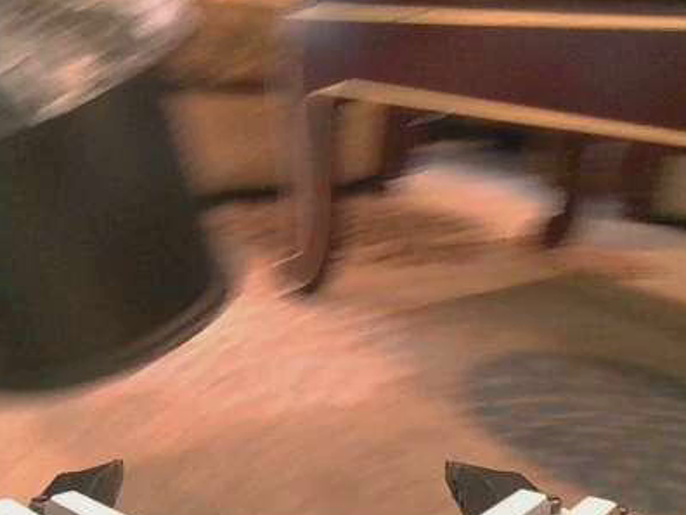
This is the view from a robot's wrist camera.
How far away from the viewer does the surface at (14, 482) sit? I'd say 20.7 in.
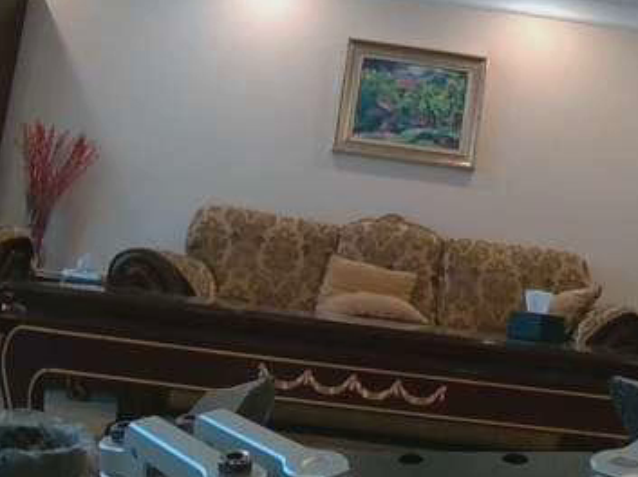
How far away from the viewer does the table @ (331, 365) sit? I'd say 69.7 in.
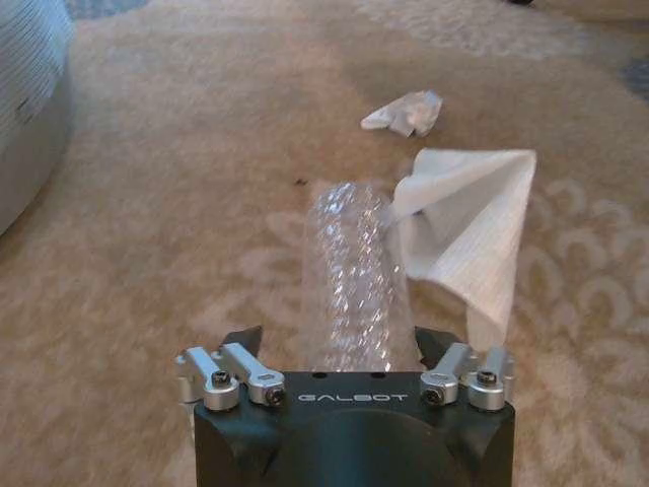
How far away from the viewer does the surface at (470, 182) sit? I'd say 11.6 in.
